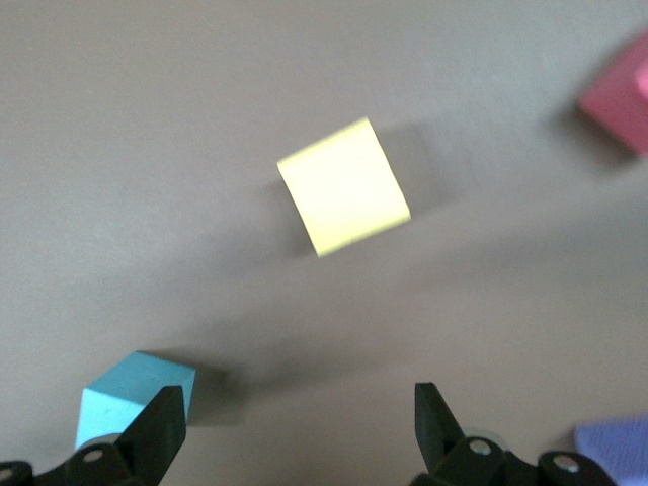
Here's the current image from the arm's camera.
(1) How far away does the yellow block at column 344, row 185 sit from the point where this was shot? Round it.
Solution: approximately 0.23 meters
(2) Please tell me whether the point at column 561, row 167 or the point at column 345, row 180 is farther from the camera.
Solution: the point at column 561, row 167
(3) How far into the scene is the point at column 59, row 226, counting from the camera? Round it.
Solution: approximately 0.33 meters
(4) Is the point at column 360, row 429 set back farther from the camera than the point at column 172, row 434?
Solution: yes
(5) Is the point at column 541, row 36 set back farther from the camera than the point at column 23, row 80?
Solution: no
